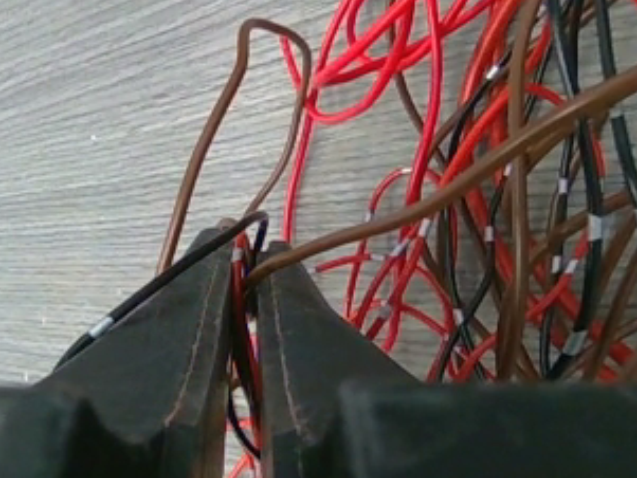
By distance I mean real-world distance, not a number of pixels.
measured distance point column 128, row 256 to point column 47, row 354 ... 5 centimetres
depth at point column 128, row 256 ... 24 centimetres
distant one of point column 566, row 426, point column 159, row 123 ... point column 159, row 123
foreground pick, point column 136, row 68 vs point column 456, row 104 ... point column 456, row 104
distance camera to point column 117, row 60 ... 24 centimetres
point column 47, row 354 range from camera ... 27 centimetres
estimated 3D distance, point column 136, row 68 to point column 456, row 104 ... 11 centimetres
